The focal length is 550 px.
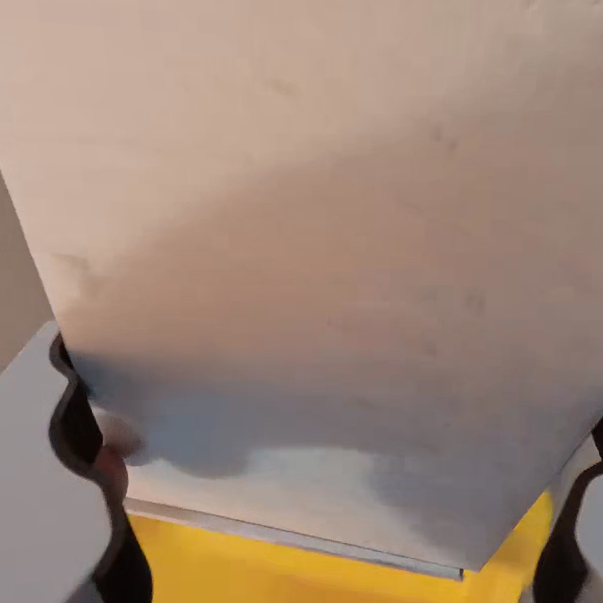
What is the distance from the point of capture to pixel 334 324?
0.092 meters

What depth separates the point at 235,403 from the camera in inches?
4.37

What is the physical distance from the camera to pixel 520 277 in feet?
0.259

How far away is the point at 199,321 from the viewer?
0.098m

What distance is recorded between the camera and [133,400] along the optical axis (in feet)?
0.385

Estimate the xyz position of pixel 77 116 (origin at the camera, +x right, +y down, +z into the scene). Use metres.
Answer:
(-0.029, -0.024, 0.078)

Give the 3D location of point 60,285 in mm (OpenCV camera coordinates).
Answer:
(-41, -2, 99)

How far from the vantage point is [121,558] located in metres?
0.070

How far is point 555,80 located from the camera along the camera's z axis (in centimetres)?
6.2

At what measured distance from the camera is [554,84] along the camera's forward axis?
6.2 centimetres

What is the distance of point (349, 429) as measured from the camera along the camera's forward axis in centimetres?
10.9
